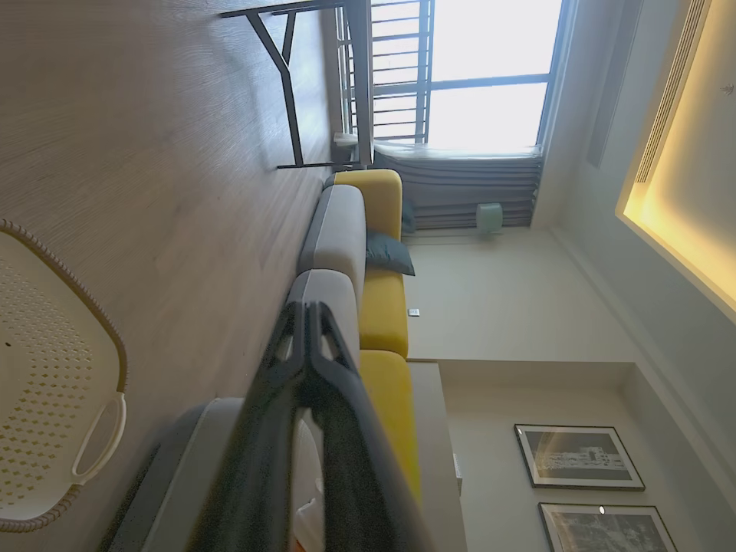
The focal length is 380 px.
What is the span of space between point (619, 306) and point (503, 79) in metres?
2.28

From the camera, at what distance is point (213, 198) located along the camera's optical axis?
106.4 cm

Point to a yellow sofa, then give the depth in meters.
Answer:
(383, 322), 2.540 meters

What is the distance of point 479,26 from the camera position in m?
3.40

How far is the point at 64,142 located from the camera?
52.9 centimetres

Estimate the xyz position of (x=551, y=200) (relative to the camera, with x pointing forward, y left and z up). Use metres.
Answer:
(4.173, -1.902, 0.799)

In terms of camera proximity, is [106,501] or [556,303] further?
[556,303]

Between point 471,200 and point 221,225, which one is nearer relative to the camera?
point 221,225

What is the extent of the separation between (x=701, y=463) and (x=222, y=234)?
291.9cm

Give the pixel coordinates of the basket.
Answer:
(21, 329)

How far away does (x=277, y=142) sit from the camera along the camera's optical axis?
68.57 inches

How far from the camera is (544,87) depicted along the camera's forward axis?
147.03 inches

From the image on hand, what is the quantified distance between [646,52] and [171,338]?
381.3cm

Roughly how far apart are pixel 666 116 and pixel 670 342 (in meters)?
1.59

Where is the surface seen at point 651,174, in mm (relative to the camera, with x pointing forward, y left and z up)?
(3035, -2118, 769)

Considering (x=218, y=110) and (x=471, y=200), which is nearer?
(x=218, y=110)

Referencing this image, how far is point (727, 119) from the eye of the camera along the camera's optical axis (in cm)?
235.8

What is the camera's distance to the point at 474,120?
12.870 ft

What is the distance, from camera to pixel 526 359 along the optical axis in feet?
9.41
